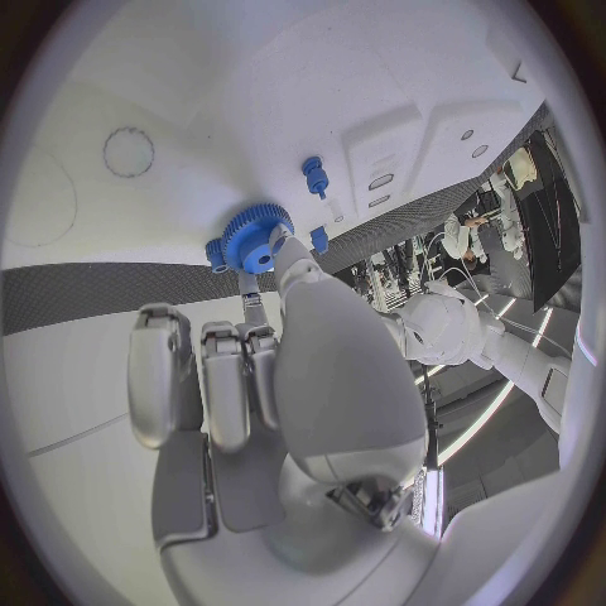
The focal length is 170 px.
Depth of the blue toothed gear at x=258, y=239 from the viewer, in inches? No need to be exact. roughly 5 inches
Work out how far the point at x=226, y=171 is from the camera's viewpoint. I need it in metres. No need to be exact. roughly 0.08 metres
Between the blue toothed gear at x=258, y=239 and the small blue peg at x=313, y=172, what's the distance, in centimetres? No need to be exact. roughly 6 centimetres
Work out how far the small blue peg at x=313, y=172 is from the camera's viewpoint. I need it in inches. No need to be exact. roughly 4 inches
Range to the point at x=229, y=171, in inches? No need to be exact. roughly 3 inches
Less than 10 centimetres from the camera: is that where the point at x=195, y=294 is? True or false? false
